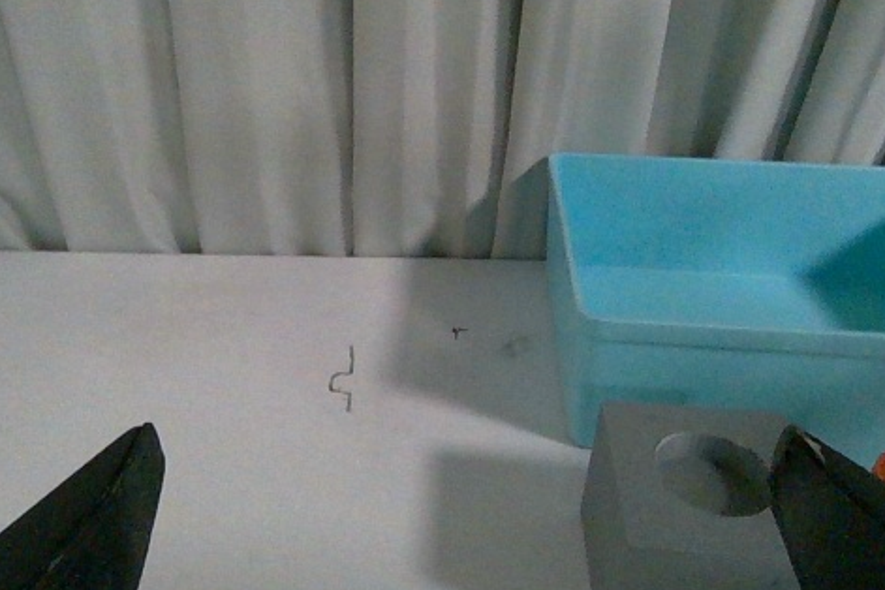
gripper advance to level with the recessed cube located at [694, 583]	12.7 cm
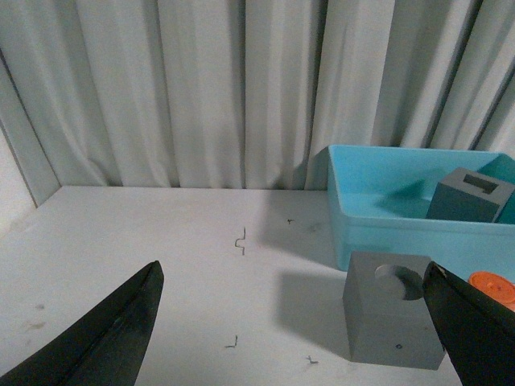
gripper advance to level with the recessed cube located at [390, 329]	12.7 cm
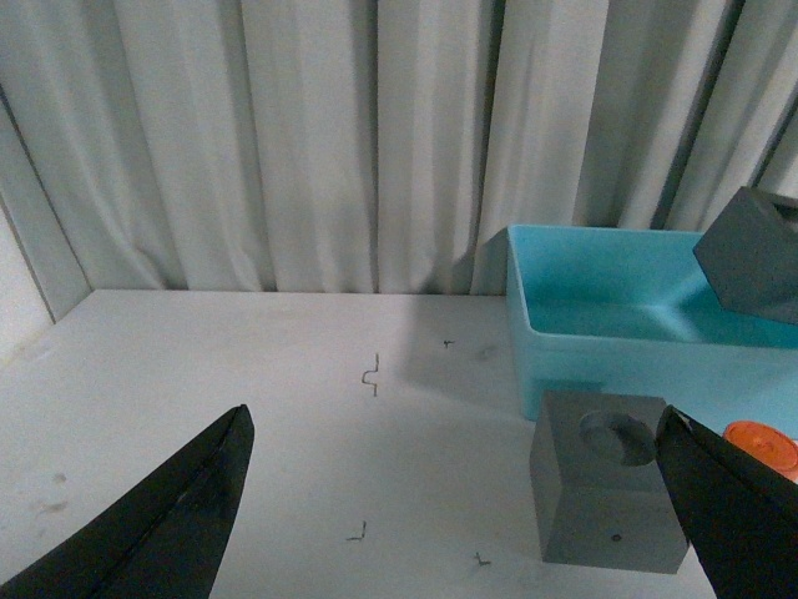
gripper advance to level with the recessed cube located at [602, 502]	12.7 cm
